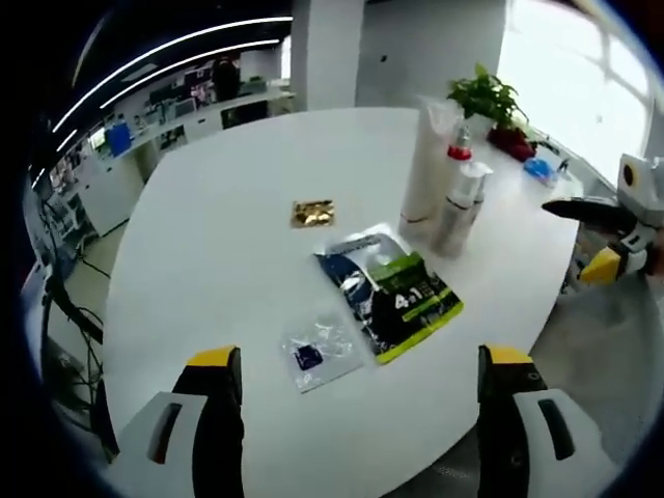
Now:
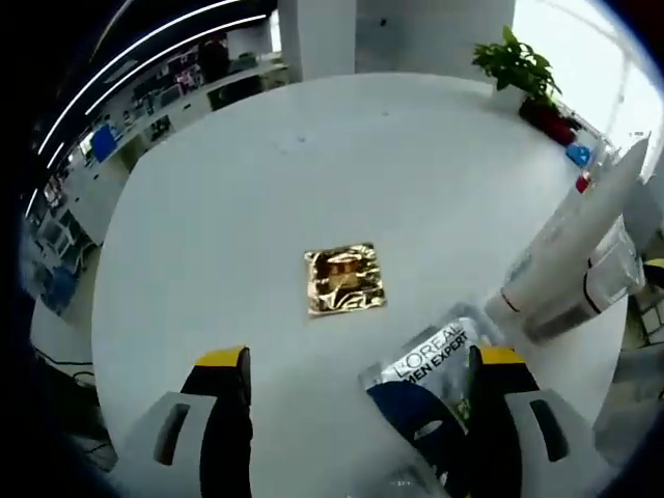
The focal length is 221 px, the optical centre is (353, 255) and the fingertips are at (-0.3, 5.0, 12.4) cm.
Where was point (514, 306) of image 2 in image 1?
[409, 219]
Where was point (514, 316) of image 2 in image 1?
[420, 236]
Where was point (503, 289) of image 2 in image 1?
[402, 212]
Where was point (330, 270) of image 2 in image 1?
[307, 209]
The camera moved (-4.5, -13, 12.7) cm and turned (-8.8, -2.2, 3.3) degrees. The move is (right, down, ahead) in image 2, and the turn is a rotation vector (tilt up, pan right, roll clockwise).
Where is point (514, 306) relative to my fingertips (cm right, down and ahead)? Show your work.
In image 1: (409, 219)
Lens distortion: too large to triangulate
Depth by eye ≈ 13.1 cm
Right of the camera ≈ 12.2 cm
Down from the camera ≈ 3.9 cm
Offset = (right, down, depth) − fingertips = (12.2, 3.9, 13.1) − (-0.3, 5.0, 12.4) = (12.5, -1.1, 0.7) cm
If I closed now, would that point be between the fingertips? no
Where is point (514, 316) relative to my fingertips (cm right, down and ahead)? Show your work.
In image 1: (420, 236)
Lens distortion: too large to triangulate
Depth by eye ≈ 14.2 cm
Right of the camera ≈ 13.4 cm
Down from the camera ≈ 5.1 cm
Offset = (right, down, depth) − fingertips = (13.4, 5.1, 14.2) − (-0.3, 5.0, 12.4) = (13.7, 0.1, 1.8) cm
If I closed now, would that point be between the fingertips? no
